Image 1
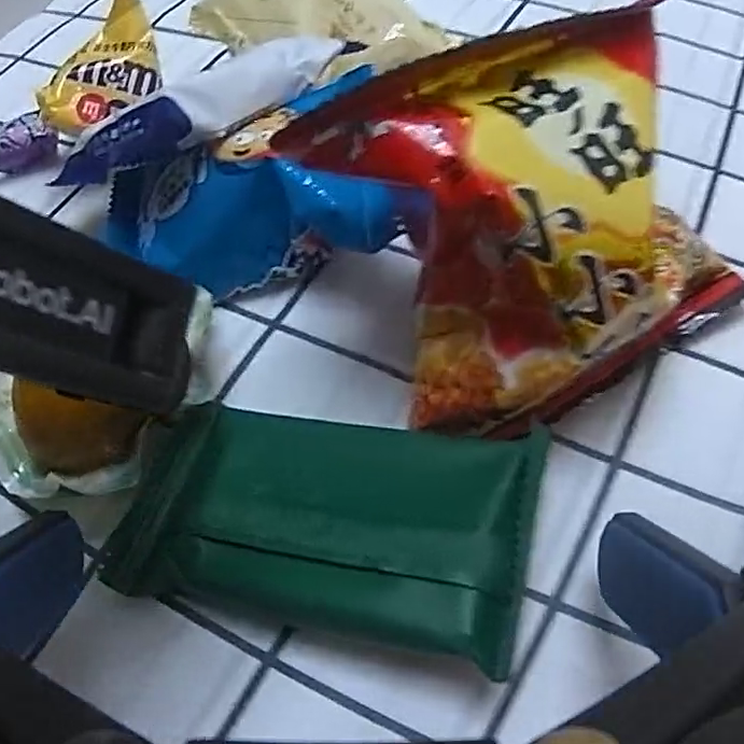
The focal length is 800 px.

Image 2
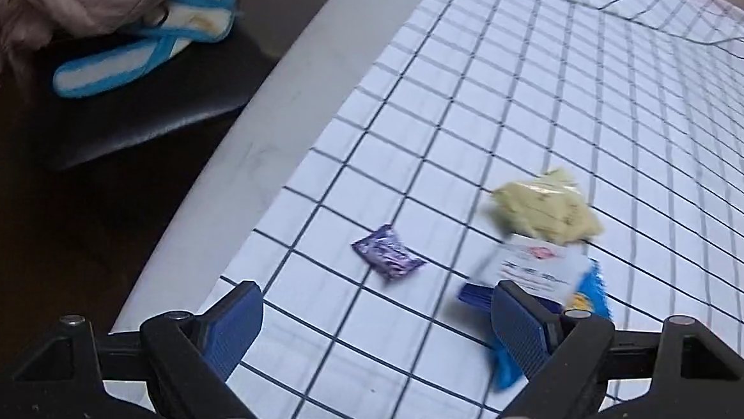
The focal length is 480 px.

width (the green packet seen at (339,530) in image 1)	0.044 m
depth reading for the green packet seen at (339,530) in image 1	0.155 m
